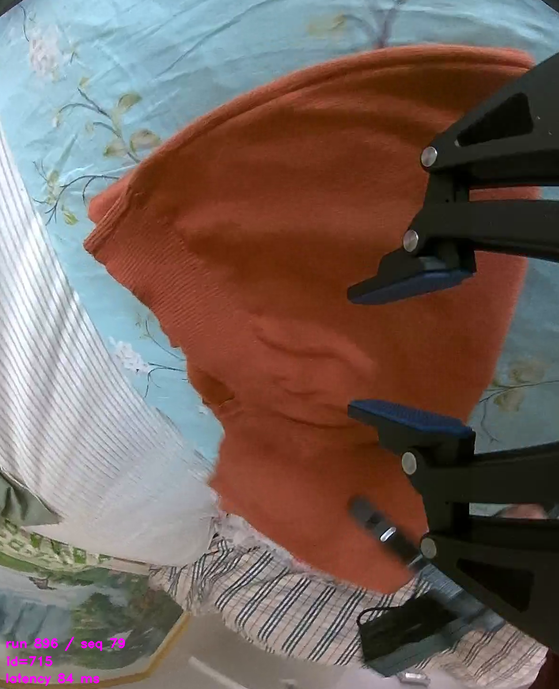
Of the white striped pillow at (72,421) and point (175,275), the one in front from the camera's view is point (175,275).
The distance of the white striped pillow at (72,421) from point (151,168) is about 376mm.
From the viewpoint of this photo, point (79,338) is 338mm away.
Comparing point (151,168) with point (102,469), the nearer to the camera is point (151,168).
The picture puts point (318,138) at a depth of 103mm.
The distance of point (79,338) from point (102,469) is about 224mm.
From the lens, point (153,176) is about 135mm away.
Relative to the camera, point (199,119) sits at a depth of 106mm.
